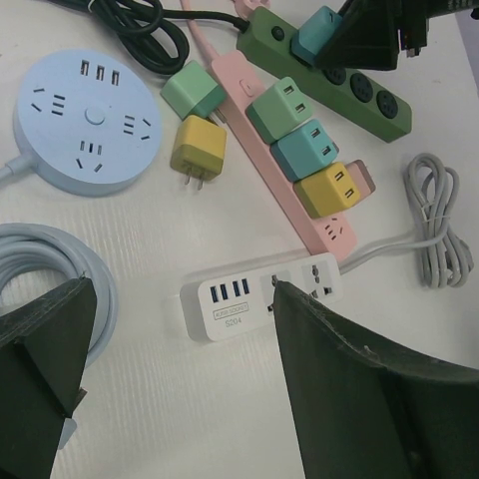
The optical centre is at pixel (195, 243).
- Give the teal USB plug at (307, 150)'s location relative to the fingertip point as (x, y, z) in millimetres; axes follow the camera with x right, y down, z forward.
= (100, -96, 183)
- where's the round blue socket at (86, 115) relative to the fingertips? xyz in millimetres, axes x right, y down, z forward
= (-76, -110, 136)
